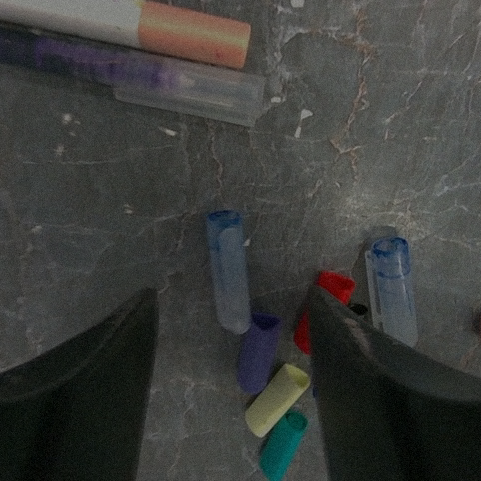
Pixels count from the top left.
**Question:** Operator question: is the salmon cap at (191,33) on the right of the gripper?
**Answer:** No.

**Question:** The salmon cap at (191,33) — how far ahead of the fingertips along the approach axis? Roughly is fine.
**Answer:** 4 centimeters.

